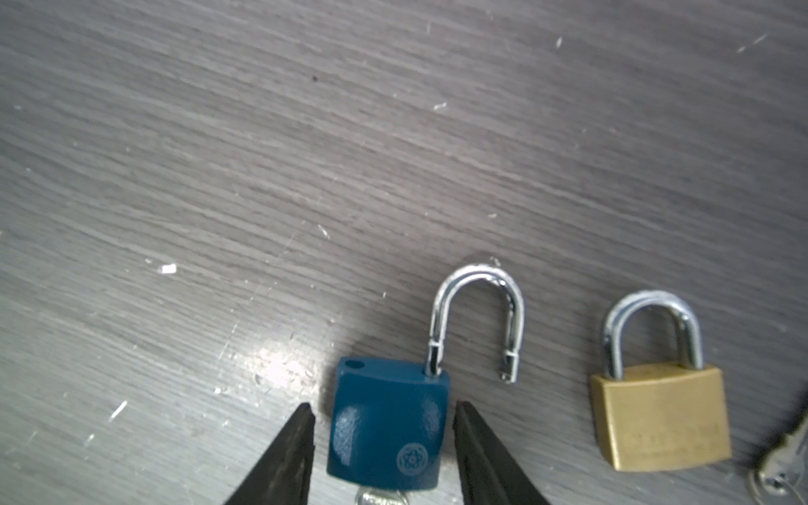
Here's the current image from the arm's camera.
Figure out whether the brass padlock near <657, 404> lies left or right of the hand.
right
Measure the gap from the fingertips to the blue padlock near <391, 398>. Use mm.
11
